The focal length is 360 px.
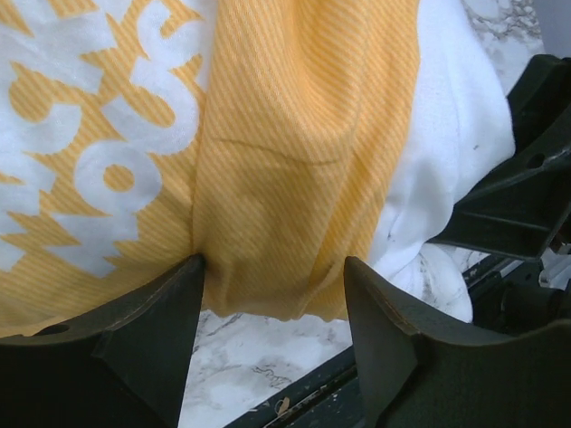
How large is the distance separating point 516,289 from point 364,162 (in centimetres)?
42.8

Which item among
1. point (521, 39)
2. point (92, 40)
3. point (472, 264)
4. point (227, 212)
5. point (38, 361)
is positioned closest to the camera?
point (38, 361)

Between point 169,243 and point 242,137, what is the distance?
4.7cm

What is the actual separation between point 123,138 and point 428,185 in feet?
0.406

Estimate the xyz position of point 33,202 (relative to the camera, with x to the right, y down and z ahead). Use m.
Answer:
(-0.077, -0.004, 0.108)

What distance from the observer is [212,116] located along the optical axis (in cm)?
11.4

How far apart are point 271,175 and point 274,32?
45 mm

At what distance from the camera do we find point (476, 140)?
168 mm

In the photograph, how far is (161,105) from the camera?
0.363 ft

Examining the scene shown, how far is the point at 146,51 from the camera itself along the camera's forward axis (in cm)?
10.7

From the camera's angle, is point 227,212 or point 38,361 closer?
point 38,361

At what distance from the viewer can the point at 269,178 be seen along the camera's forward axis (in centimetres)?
12.5

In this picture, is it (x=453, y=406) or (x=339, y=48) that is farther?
(x=339, y=48)

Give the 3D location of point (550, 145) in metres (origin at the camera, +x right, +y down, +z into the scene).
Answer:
(0.131, -0.034, 0.173)

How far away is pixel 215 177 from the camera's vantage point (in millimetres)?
120

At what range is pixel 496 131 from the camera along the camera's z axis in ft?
0.552

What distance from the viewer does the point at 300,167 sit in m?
0.122

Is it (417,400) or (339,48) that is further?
(339,48)

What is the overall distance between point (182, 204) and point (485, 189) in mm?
157

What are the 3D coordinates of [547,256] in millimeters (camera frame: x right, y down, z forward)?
(394, 64, 523)

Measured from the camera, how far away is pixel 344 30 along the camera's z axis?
120 millimetres

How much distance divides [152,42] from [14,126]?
0.153ft

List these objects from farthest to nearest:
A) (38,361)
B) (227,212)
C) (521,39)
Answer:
(521,39), (227,212), (38,361)
